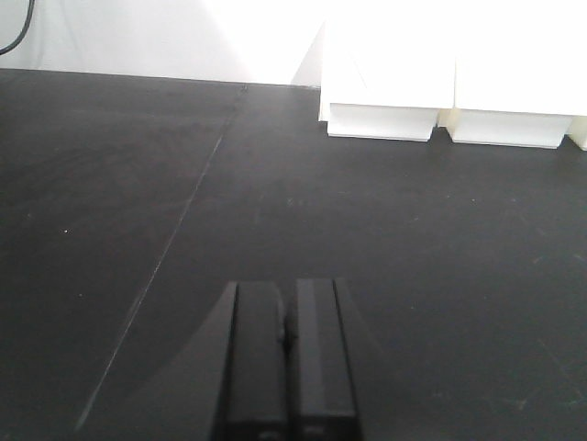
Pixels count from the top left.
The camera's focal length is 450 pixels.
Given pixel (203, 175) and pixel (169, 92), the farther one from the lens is pixel (169, 92).
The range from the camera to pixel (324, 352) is 8.6 centimetres.
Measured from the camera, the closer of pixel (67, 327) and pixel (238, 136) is pixel (67, 327).
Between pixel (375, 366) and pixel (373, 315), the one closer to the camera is pixel (375, 366).
